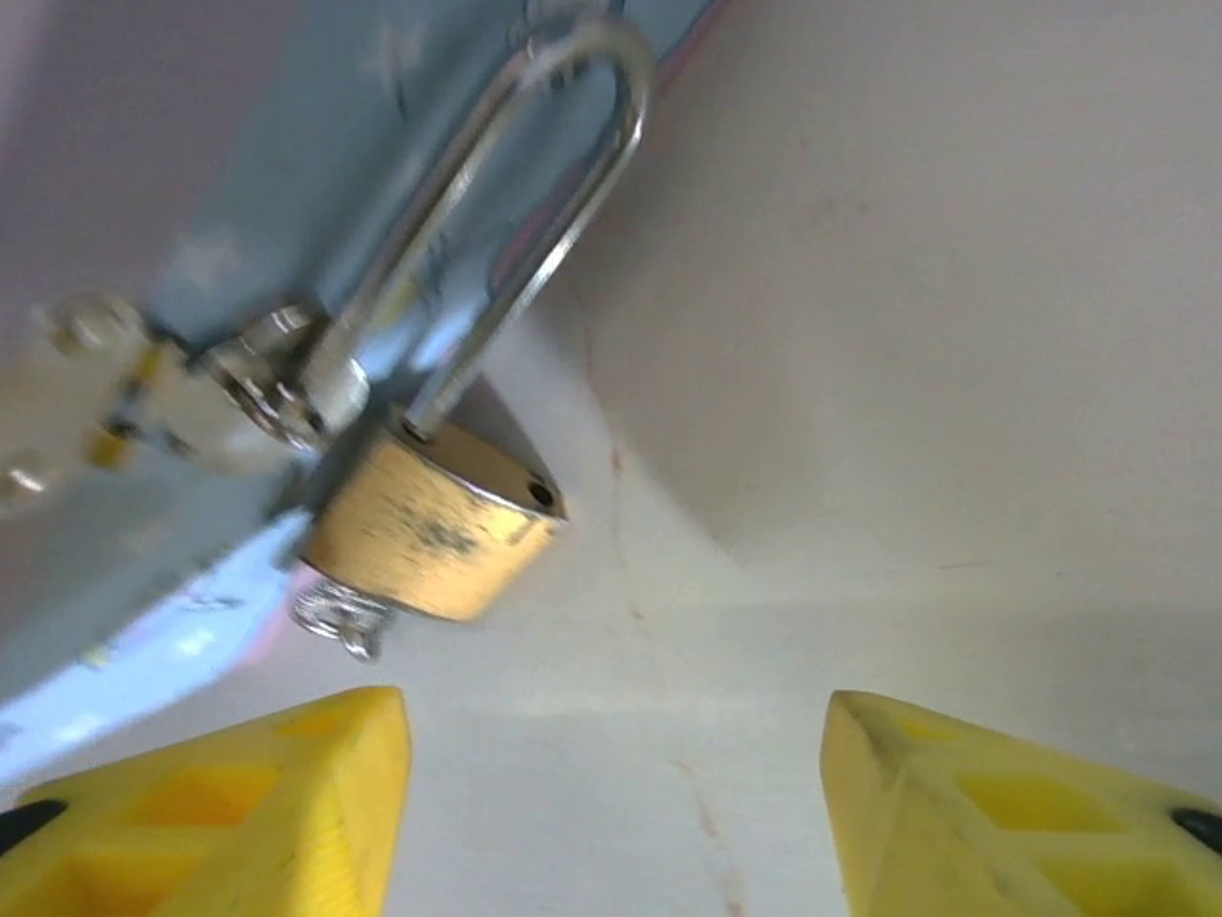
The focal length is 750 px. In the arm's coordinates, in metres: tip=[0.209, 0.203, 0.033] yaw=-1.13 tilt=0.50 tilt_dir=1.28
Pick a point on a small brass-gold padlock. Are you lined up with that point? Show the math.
Small brass-gold padlock: pixel (434, 520)
Spot straight below the gripper: (669, 663)
Error right in the image ~ -0.027 m
Error up in the image ~ 0.024 m
Image right, in the arm's axes = (cos(yaw), sin(yaw)) = (cos(-1.13), sin(-1.13)) = (0.427, -0.904)
Image up, in the arm's axes = (-sin(yaw), cos(yaw)) = (0.904, 0.427)
Move = error right * image right + error up * image up = -0.027 * (0.427, -0.904) + 0.024 * (0.904, 0.427) = (0.010, 0.035) m
New position = tip + move = (0.209, 0.203) + (0.010, 0.035) = (0.219, 0.238) m
Distance to move = sqrt(0.010**2 + 0.035**2) = 0.036 m
Lined up (within 0.02 m)? 0.036 >= 0.02, so no
